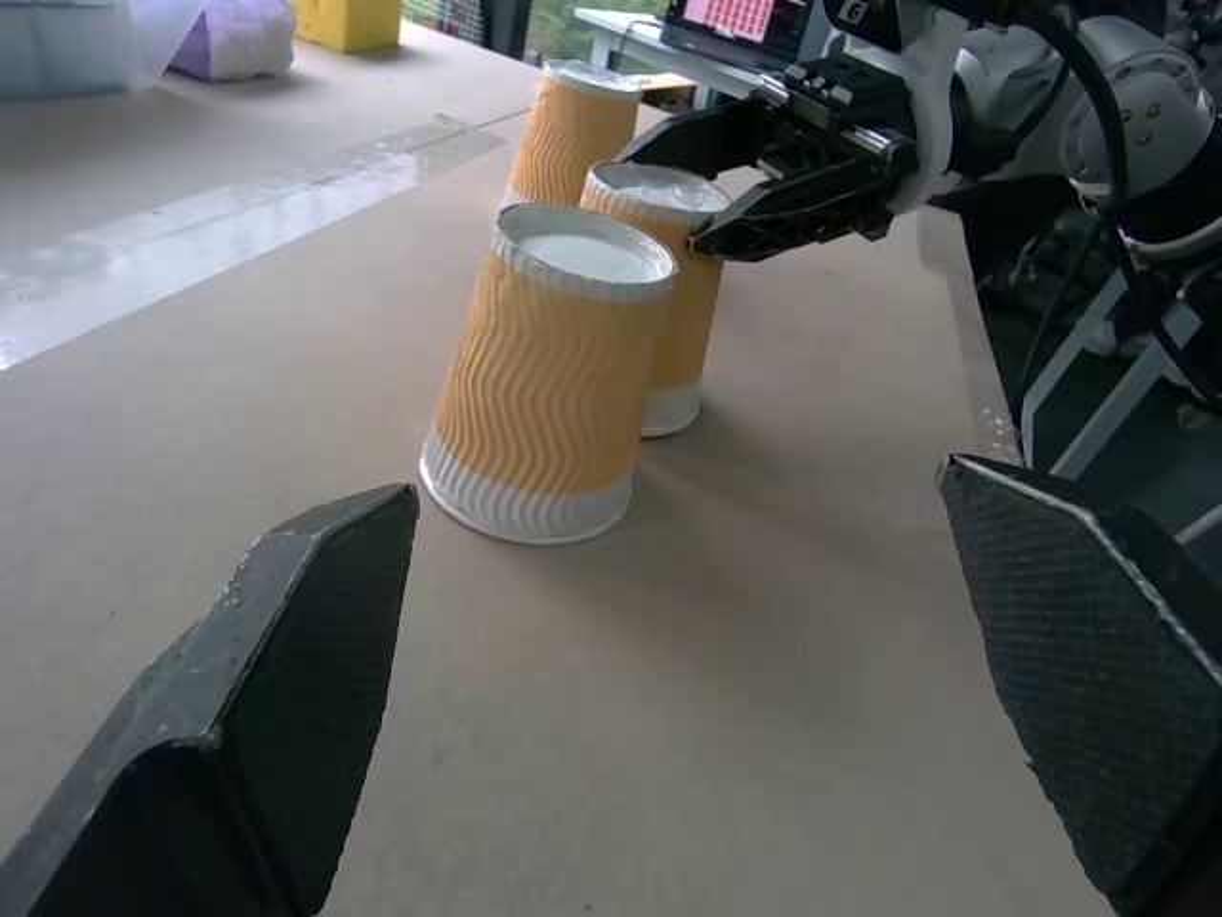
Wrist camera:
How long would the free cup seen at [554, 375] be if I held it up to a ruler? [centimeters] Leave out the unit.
10.1

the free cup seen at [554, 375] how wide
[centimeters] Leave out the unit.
5.7

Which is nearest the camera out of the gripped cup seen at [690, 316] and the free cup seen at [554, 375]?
free cup

